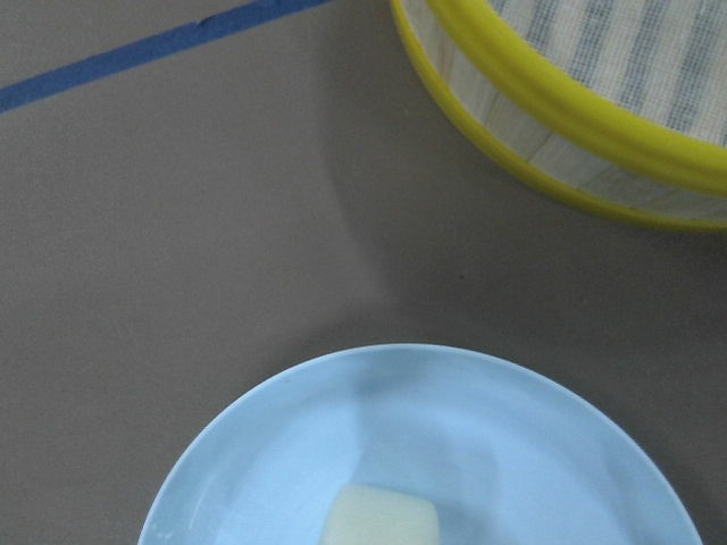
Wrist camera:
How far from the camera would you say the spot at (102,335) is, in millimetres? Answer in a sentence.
Seen from the camera, the spot at (102,335) lies at a depth of 221 mm.
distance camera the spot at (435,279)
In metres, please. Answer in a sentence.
The spot at (435,279) has a depth from the camera of 0.202 m.
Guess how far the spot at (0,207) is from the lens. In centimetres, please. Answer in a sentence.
The spot at (0,207) is at a depth of 23.0 cm.
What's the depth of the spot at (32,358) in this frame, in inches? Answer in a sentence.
The range from the camera to the spot at (32,358) is 8.9 in.
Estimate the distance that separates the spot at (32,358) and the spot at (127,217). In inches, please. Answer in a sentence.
A string stretched from the spot at (32,358) to the spot at (127,217) would measure 2.8 in.
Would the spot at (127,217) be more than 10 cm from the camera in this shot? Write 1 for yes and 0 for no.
1
